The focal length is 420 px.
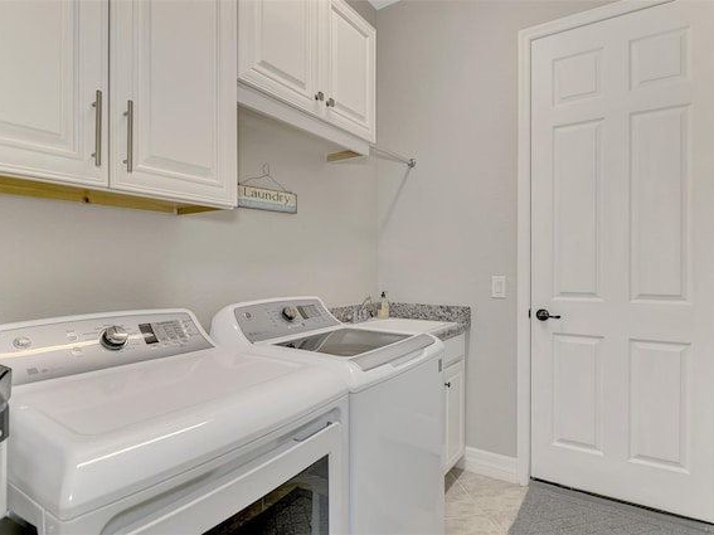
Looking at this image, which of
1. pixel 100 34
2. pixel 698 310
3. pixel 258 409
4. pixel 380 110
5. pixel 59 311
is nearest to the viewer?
pixel 258 409

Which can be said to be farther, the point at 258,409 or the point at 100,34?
the point at 100,34

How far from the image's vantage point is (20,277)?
1164 mm

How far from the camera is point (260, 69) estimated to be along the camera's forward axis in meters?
1.45

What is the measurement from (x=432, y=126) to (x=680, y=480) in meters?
2.24

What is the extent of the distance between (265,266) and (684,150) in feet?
6.62

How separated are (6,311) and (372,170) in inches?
81.9

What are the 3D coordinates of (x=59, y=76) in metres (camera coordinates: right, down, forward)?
(-0.67, -0.43, 0.95)

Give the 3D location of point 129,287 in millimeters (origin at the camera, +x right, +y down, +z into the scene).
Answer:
(-762, 67, 1409)

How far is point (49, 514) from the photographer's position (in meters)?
0.59

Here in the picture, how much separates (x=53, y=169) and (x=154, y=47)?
17.1 inches

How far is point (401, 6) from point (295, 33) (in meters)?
1.49

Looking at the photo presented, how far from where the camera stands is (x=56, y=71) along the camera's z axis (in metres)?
0.95

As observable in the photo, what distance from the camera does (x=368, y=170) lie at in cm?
273

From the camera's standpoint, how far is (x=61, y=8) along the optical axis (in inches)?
37.5

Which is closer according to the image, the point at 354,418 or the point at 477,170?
the point at 354,418

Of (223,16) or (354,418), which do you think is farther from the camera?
(223,16)

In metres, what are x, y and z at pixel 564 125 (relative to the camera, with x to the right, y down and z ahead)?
(1.10, -0.75, 2.22)

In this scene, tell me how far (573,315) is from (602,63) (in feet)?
4.24

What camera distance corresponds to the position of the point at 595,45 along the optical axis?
215cm

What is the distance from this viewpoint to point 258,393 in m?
0.90

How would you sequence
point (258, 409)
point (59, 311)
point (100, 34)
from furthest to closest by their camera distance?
point (59, 311) → point (100, 34) → point (258, 409)

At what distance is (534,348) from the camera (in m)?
2.30
